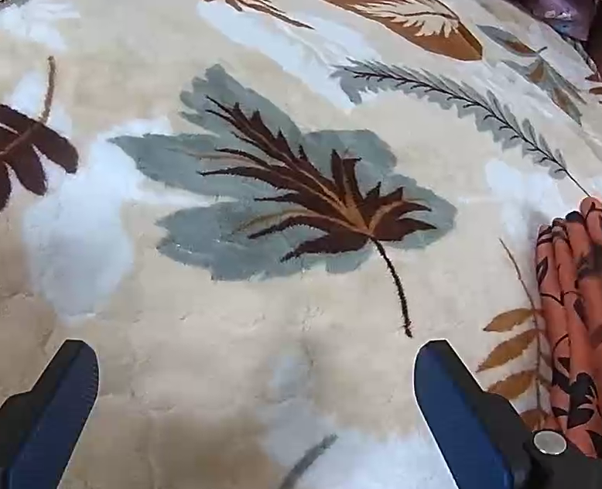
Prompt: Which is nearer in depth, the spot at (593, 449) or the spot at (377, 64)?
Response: The spot at (593, 449), I think.

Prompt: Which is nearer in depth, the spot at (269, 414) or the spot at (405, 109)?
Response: The spot at (269, 414), I think.

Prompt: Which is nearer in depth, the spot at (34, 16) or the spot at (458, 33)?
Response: The spot at (34, 16), I think.

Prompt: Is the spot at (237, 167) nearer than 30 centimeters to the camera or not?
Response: yes

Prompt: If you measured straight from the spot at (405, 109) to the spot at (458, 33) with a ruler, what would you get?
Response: About 18.0 centimeters, straight-line.

